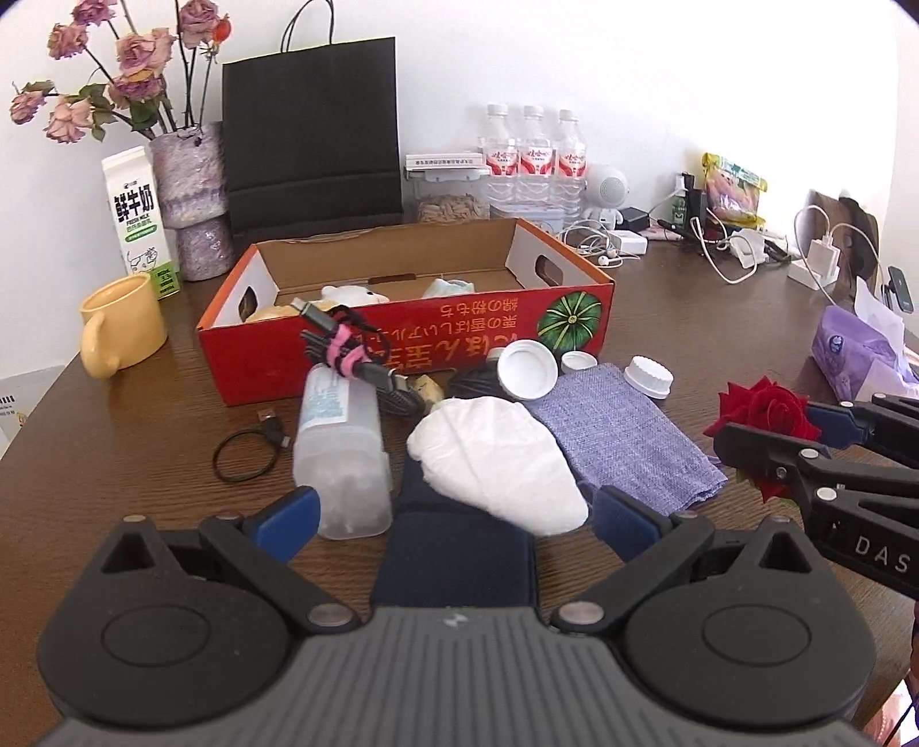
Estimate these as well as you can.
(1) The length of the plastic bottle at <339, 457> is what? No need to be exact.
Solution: 87 mm
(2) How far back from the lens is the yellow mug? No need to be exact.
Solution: 342 mm
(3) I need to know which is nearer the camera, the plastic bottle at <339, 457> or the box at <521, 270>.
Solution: the plastic bottle
